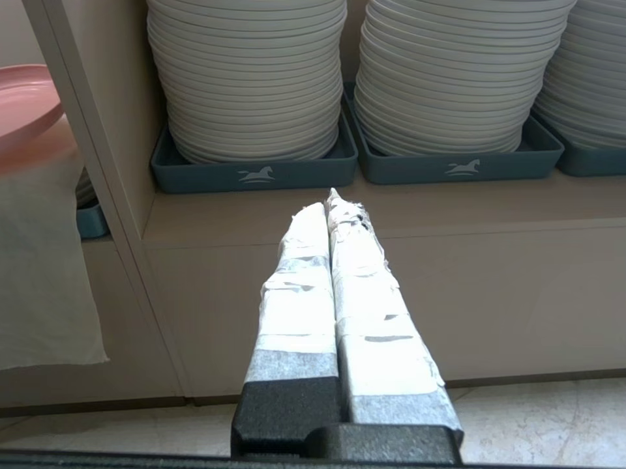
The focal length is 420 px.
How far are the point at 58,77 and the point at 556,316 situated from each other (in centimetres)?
69.3

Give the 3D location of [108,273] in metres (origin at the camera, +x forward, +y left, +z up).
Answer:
(0.492, 0.249, -0.047)

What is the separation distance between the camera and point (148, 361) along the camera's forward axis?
2.037 feet

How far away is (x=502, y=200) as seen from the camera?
0.527 m

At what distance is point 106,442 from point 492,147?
75.5cm

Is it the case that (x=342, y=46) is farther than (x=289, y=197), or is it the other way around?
(x=342, y=46)

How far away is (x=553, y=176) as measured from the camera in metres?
0.566

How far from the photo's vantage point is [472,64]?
1.536 ft

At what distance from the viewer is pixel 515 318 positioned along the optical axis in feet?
2.055

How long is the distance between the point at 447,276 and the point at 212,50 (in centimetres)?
39.0

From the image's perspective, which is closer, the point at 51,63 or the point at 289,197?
the point at 51,63

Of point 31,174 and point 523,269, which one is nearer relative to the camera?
point 31,174

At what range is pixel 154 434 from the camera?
2.270 ft

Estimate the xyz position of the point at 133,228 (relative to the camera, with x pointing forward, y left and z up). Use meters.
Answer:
(0.454, 0.201, 0.007)

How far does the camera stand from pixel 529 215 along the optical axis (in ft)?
1.668

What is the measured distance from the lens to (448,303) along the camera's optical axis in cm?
58.5

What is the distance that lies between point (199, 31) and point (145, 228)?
22.5cm
